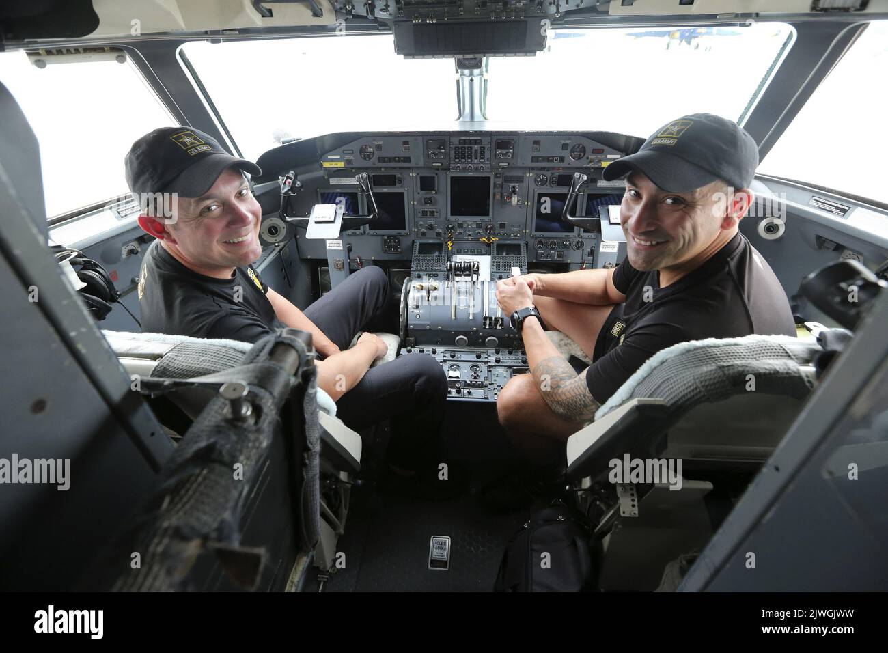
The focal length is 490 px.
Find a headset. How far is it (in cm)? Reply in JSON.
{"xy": [92, 280], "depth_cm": 98.3}
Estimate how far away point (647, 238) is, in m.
0.906
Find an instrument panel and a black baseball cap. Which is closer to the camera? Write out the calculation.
Instrument panel: at (455, 230), depth ≈ 179.1 cm
Black baseball cap: at (692, 154), depth ≈ 84.2 cm
Compare the depths: 84.2 < 179.1
Closer to the camera: black baseball cap
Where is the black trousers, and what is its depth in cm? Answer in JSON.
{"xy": [387, 380], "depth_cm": 105.6}
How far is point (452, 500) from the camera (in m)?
1.157
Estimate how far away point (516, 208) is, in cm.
174.2
